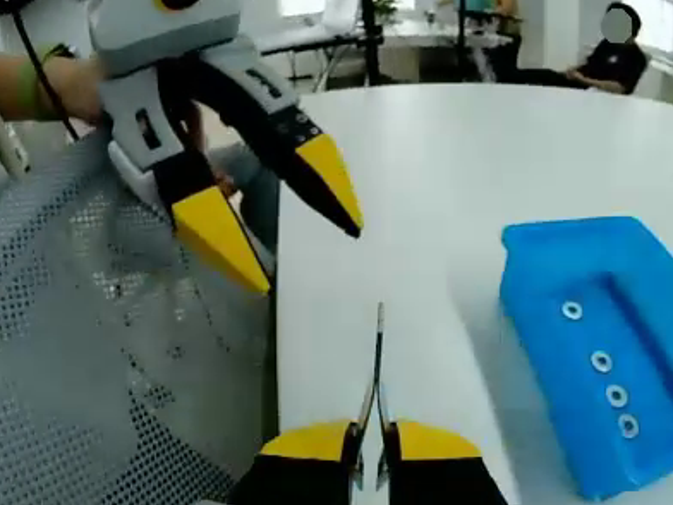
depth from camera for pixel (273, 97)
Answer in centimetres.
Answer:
Depth: 16.4 cm.
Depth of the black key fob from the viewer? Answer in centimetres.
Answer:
This image doesn't seem to have a black key fob in it.
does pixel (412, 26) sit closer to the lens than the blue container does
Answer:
No
